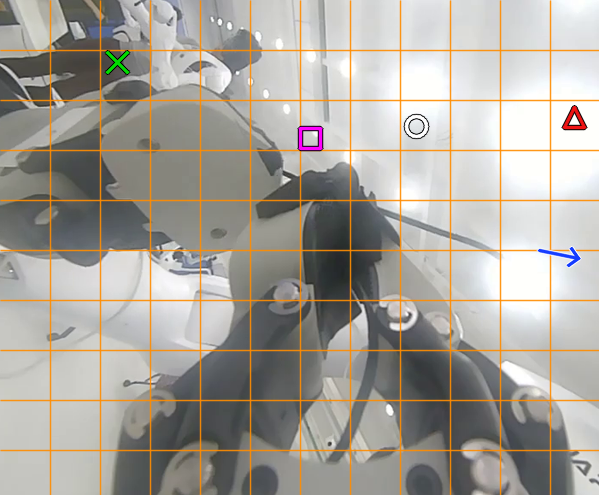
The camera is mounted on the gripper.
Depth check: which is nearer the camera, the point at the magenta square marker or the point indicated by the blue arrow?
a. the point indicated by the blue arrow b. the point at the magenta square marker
a. the point indicated by the blue arrow
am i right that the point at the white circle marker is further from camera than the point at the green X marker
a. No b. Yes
b. Yes
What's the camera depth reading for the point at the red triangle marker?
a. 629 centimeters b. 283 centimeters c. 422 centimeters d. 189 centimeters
b. 283 centimeters
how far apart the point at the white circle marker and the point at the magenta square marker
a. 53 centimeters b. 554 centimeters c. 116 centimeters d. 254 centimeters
d. 254 centimeters
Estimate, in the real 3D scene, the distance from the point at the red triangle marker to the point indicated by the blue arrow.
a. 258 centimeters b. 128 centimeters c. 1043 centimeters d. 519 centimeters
b. 128 centimeters
